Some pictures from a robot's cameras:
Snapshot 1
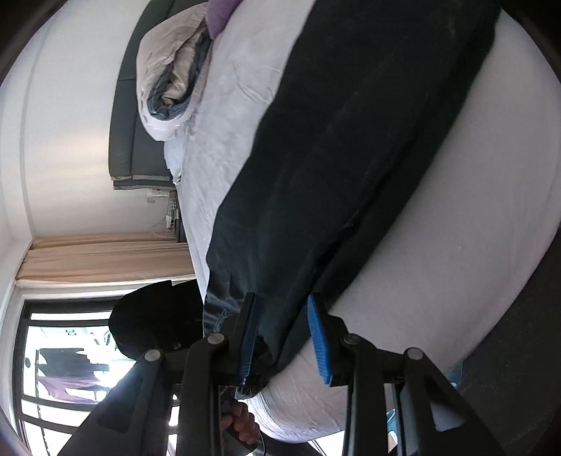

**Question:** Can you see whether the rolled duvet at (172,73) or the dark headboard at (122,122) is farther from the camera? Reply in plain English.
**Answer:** Of the pair the rolled duvet at (172,73) and the dark headboard at (122,122), the one farther out is the dark headboard.

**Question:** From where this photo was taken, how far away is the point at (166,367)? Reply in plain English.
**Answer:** The z-distance from the camera to the point at (166,367) is 6.2 cm.

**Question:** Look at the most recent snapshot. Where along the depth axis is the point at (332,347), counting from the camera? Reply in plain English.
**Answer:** The point at (332,347) sits 7.5 cm from the camera.

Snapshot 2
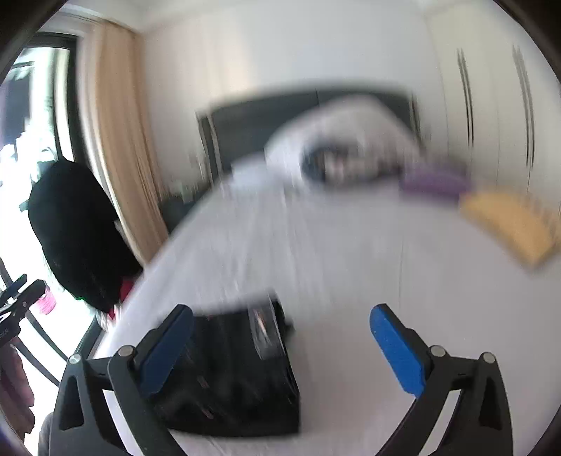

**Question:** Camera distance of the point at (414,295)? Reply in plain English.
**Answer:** Relative to the camera, the point at (414,295) sits at a depth of 34.6 cm.

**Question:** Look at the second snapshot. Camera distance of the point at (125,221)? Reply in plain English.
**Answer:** The point at (125,221) appears at a camera distance of 134.9 cm.

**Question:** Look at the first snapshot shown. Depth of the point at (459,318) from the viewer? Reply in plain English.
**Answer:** Along the camera's viewing axis, the point at (459,318) is 7.6 cm out.

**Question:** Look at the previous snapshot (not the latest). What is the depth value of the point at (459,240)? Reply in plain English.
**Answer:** The distance between the lens and the point at (459,240) is 7.9 cm.

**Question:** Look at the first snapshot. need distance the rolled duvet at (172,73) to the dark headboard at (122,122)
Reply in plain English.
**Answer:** The vector from the rolled duvet at (172,73) to the dark headboard at (122,122) has a length of 112.5 cm.

